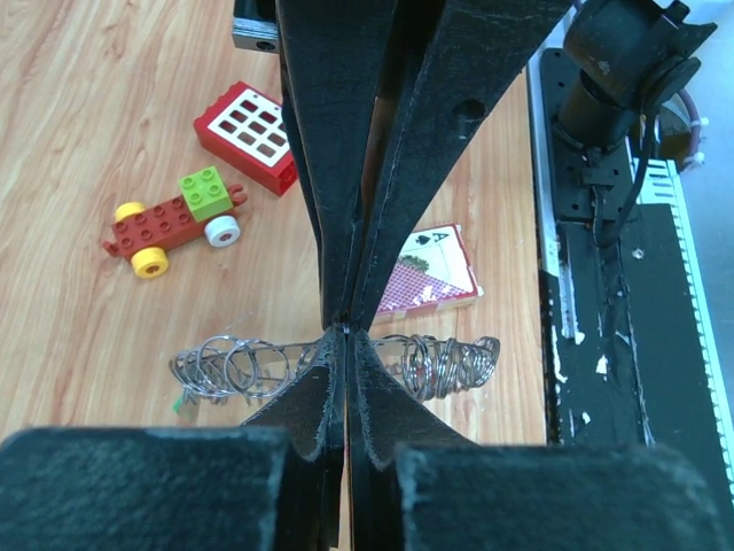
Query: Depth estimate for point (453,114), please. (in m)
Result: 0.106 metres
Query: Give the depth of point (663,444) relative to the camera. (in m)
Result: 0.364 metres
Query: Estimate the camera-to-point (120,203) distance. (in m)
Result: 0.434 metres
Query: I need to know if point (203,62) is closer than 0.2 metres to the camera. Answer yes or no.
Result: no
